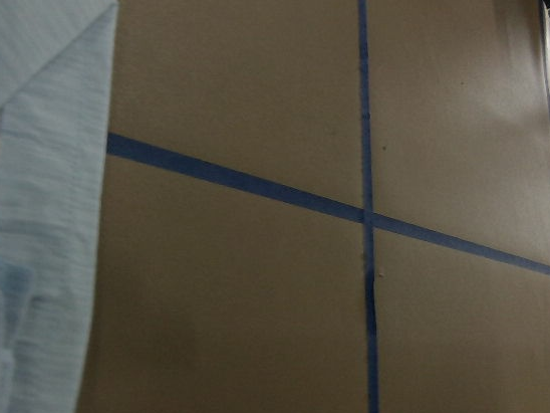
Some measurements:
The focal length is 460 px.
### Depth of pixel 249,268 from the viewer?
Approximately 237 mm

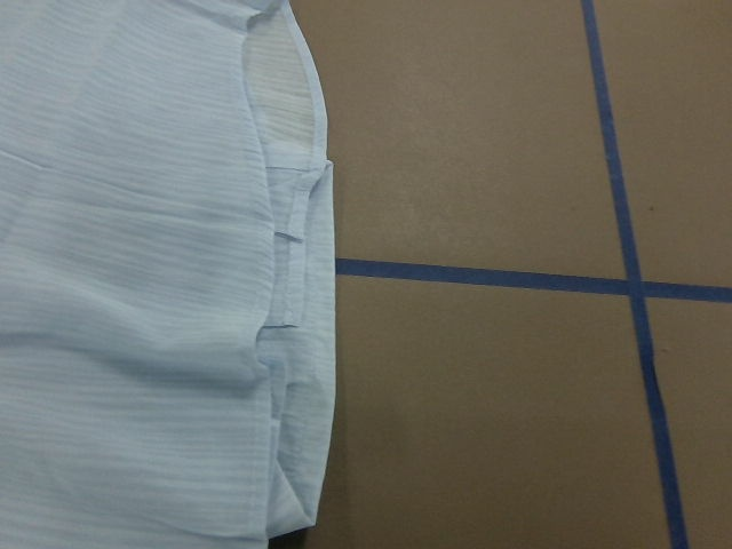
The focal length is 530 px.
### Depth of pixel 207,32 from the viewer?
Approximately 351 mm

